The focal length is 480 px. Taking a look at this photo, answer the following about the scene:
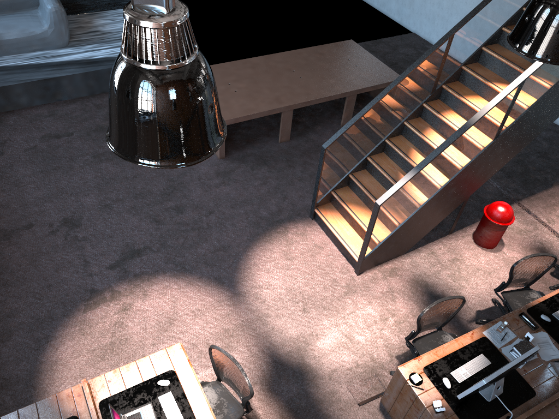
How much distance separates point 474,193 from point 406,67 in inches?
160

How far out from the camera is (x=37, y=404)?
13.5 feet

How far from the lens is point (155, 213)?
684 cm

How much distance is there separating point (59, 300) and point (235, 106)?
3.82m

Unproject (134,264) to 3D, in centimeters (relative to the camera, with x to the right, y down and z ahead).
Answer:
(-185, 71, 617)

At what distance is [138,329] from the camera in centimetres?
551

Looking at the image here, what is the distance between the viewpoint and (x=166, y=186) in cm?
726

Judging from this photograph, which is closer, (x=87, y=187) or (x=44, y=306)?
(x=44, y=306)

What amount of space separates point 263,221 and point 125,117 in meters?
5.30

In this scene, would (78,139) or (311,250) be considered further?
(78,139)

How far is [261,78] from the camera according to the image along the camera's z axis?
8329mm

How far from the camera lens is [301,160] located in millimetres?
7974

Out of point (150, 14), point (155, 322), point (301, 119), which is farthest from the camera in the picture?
point (301, 119)

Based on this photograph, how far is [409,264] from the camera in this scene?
21.5 feet

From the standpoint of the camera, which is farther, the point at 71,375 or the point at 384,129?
the point at 384,129

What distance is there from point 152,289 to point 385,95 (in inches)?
147

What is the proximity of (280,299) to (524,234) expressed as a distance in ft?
12.6

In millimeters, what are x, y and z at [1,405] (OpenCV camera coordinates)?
(-2749, 1944, 4795)

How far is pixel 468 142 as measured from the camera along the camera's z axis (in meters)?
5.57

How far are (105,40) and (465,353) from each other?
8.44 metres

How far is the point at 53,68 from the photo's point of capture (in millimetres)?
8533

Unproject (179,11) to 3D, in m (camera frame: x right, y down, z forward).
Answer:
(-0.31, -0.62, 1.50)

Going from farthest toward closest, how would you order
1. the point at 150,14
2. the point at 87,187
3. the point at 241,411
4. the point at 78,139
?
the point at 78,139, the point at 87,187, the point at 241,411, the point at 150,14
